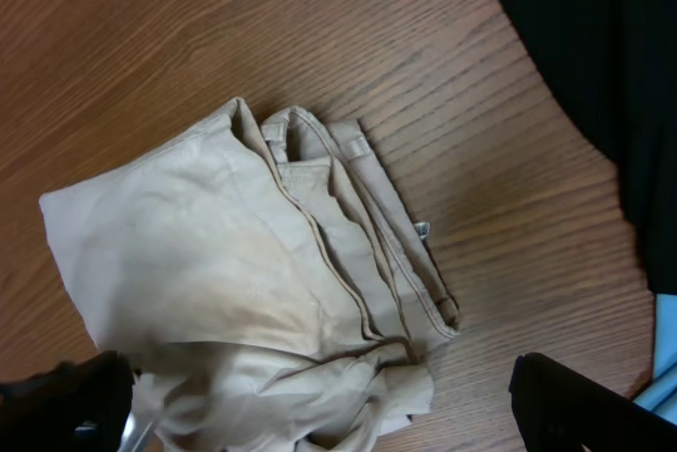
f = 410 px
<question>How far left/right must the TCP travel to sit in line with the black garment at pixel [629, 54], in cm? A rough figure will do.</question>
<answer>Roughly 17cm right for the black garment at pixel [629, 54].</answer>
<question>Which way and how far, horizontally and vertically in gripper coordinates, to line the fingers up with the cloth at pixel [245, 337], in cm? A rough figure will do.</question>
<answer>The alignment correction needed for the cloth at pixel [245, 337] in the gripper's own frame is 6cm left and 13cm down.</answer>
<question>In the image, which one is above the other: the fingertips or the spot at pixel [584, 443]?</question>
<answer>The fingertips appear above the spot at pixel [584, 443] in the image.</answer>
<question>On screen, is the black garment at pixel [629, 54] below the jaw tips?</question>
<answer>No.</answer>
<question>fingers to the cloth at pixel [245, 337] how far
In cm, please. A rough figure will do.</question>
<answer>That's about 22cm.</answer>
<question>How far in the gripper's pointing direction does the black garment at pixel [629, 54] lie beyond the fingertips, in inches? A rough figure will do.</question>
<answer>Estimated 7in.</answer>
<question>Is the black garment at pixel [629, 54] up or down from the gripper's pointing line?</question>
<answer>In the gripper frame, pointing straight at the black garment at pixel [629, 54] requires the gripper to move up.</answer>
